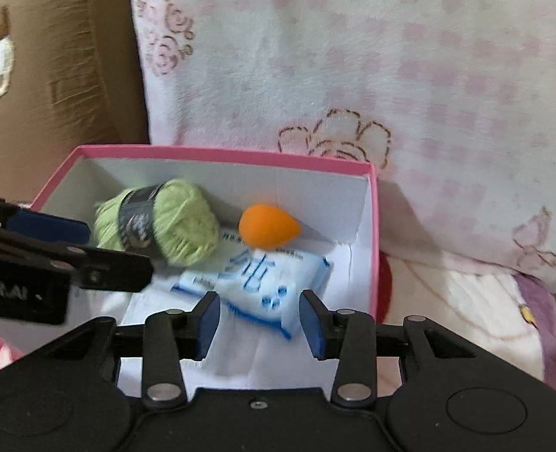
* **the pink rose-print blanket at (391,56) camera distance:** 19 centimeters.
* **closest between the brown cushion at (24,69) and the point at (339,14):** The point at (339,14).
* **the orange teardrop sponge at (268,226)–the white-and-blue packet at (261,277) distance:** 4 centimeters.
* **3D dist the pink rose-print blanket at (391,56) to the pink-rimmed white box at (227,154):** 15 centimeters.
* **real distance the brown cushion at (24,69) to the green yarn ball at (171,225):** 24 centimeters.
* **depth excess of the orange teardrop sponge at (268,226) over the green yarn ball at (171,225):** 4 centimeters.
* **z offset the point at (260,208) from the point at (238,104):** 4 centimeters.
